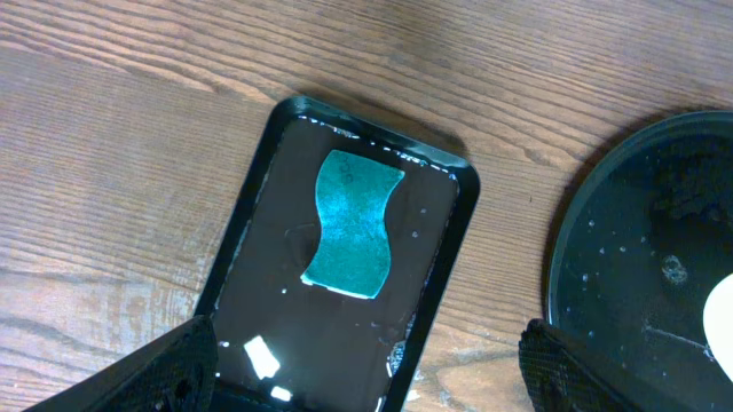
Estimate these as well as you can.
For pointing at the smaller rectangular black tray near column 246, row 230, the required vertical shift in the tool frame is down.
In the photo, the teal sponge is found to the left of the gripper.
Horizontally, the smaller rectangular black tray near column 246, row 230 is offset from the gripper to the left.
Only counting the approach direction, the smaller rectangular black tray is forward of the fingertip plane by 0.216 m.
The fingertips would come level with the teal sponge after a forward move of 0.205 m.
